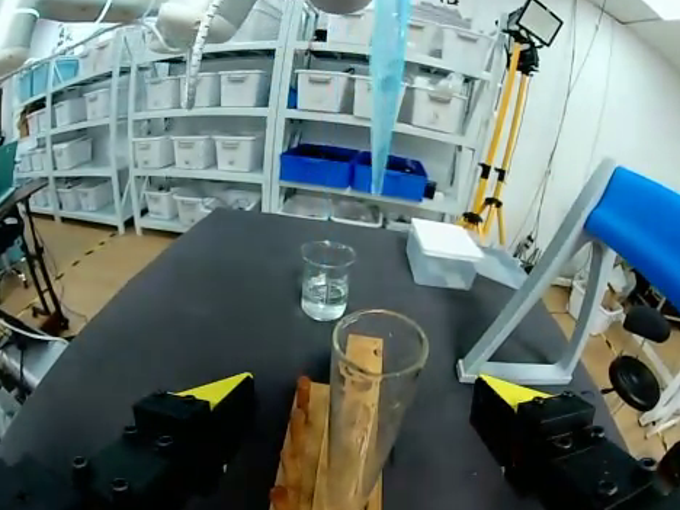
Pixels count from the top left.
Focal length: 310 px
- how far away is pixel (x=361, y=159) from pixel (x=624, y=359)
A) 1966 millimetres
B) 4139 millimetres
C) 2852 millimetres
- A
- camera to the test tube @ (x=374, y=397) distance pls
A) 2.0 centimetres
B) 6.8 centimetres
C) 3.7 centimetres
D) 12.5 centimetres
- B
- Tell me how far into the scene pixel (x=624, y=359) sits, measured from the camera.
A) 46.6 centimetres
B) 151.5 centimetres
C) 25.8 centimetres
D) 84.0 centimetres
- D
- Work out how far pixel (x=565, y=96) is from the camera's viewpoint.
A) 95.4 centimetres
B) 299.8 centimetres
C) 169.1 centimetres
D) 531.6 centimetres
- C
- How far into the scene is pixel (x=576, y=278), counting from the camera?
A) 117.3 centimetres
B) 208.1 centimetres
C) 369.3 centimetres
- B
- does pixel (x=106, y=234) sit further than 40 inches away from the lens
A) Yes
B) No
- A
